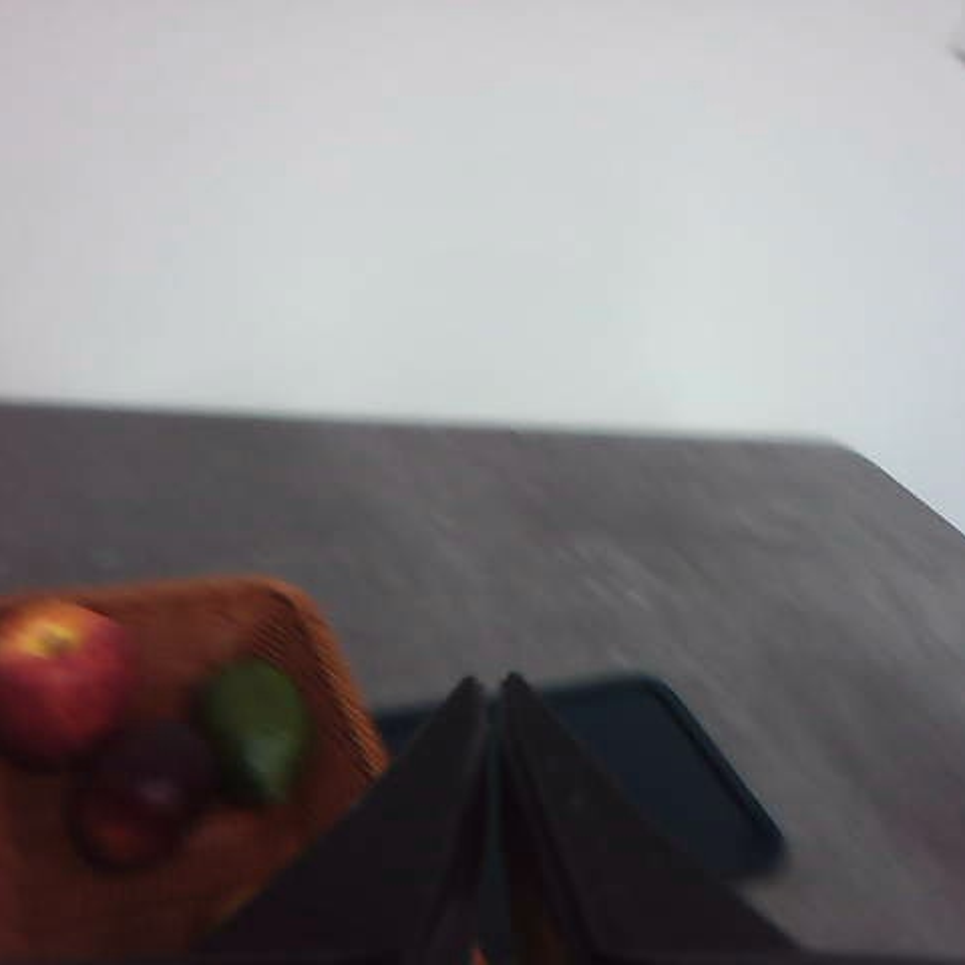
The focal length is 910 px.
Q: Can you tell me the distance from the gripper's fingers to the green fruit near <252, 714>?
1. 55.4 centimeters
2. 36.2 centimeters
A: 2. 36.2 centimeters
Q: How do I reposition the tool tip sideways and up or down so it's aimed at the brown wicker basket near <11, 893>?
1. left by 20.7 centimeters, then down by 23.0 centimeters
2. right by 20.7 centimeters, then down by 23.0 centimeters
3. right by 20.7 centimeters, then up by 23.0 centimeters
4. left by 20.7 centimeters, then up by 23.0 centimeters
A: 1. left by 20.7 centimeters, then down by 23.0 centimeters
Q: Left or right: where is the red apple near <57, 662> relative to the jaws?
1. left
2. right
A: 1. left
Q: Does the TCP fall short of the brown wicker basket after 10 centimeters along its heading?
1. No
2. Yes
A: 2. Yes
Q: How far is it, along the gripper's heading, from the fingertips to the red apple near <57, 662>?
1. 26.2 centimeters
2. 53.5 centimeters
3. 12.8 centimeters
4. 109.5 centimeters
A: 1. 26.2 centimeters
